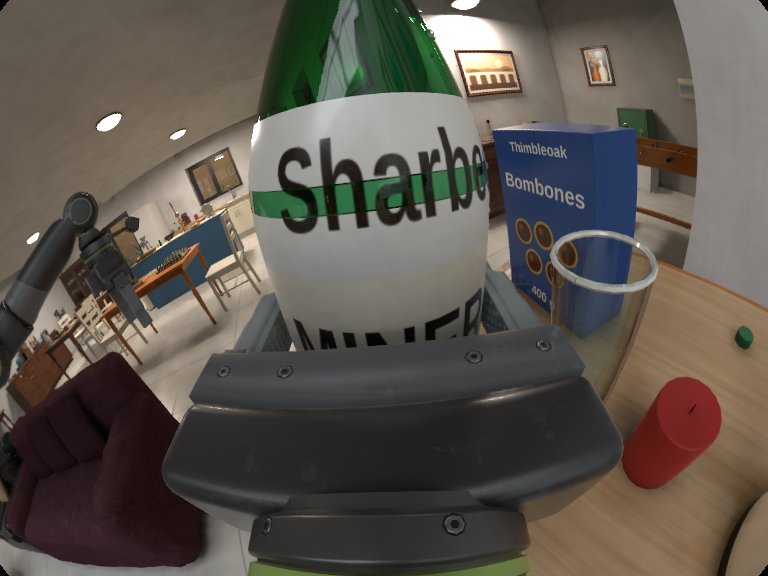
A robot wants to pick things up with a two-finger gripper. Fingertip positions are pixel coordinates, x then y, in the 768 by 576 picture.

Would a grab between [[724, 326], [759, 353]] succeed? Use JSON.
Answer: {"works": true}

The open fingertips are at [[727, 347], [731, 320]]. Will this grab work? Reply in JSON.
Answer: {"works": false, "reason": "misses"}

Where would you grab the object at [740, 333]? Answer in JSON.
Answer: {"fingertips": [[730, 330], [754, 350]]}

